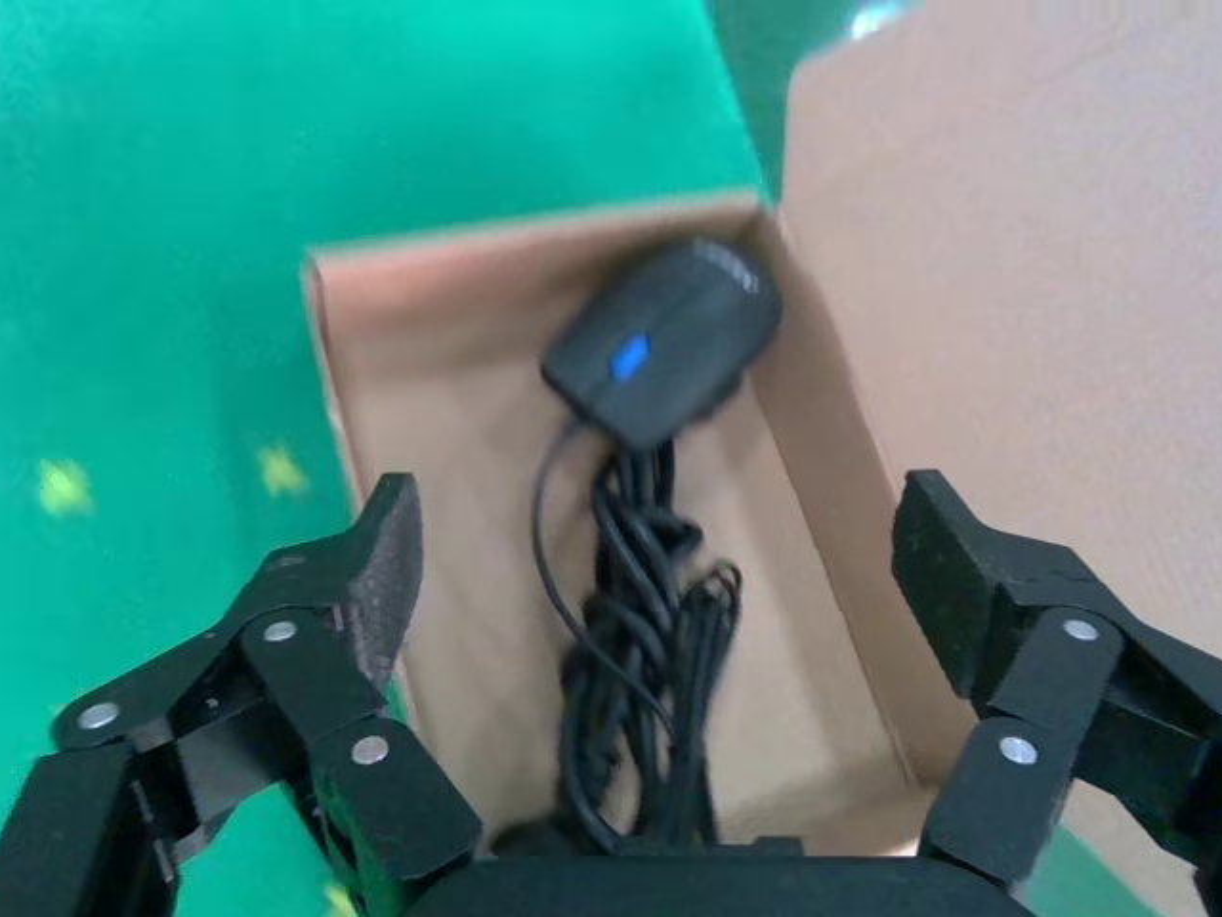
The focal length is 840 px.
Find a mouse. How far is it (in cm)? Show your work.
Pixel: (648, 362)
Edge pixels: (588, 420), (750, 258)
Size in the image = sqrt((750 - 588)**2 + (420 - 258)**2) = 229 px
Real size ~ 8.8 cm
Distance from the camera = focal length * real size / size in the image = 840 * 8.8 / 229 = 32.3 cm
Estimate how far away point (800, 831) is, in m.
0.309
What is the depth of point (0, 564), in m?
0.262
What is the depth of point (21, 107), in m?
0.311
